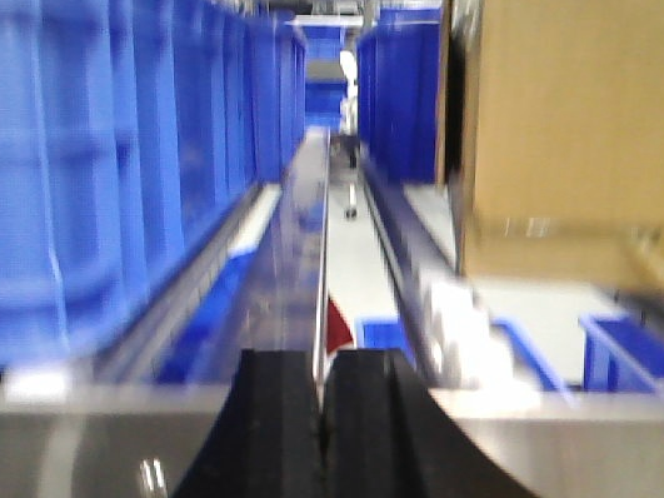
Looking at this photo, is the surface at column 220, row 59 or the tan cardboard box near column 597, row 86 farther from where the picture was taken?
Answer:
the surface at column 220, row 59
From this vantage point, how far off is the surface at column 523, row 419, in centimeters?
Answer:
Depth: 21.0 centimeters.
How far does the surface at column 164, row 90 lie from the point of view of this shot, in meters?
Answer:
The depth is 0.335 meters.
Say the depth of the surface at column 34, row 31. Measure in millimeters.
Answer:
About 212 millimeters from the camera.
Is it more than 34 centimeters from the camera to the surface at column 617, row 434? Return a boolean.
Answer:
False
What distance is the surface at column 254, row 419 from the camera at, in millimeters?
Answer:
Looks like 89 millimeters.
